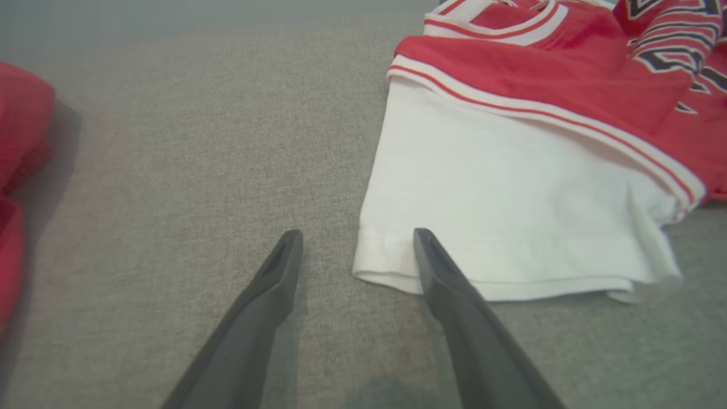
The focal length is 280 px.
Query: What's the distance to pixel 652,79 from the camera position?
Result: ~13.5 centimeters.
Query: What's the distance to the white sleeve at 510,205 from the camera position?
Result: ~11.8 centimeters.
Query: What's the distance to pixel 369,287 from the camera position?
Result: ~10.2 centimeters.
Query: What's the distance to pixel 414,344 from the camera position?
Result: ~9.3 centimeters.
Query: What's the distance to pixel 612,355 from the camera position?
Result: ~9.1 centimeters.
Query: What's the distance to pixel 544,79 from the camera position?
Result: ~15.7 centimeters.
Query: distance from camera to pixel 213,200?
Result: ~12.3 centimeters.
Query: How far does pixel 369,333 lie from the point of view of this shot?
Result: ~9.4 centimeters.
